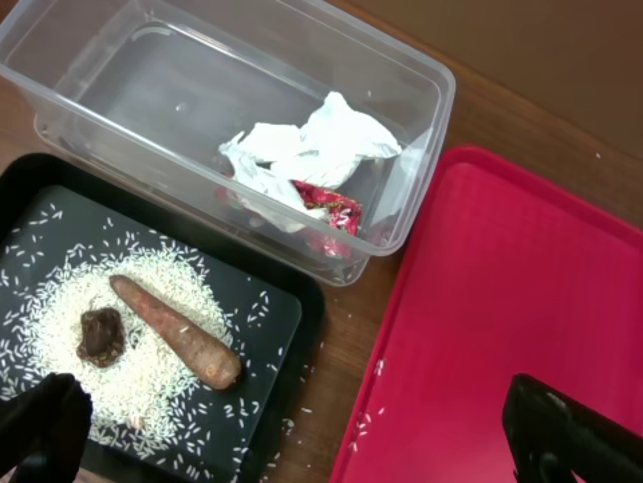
The gap from the gripper tips to the black tray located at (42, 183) is around 350 millimeters.
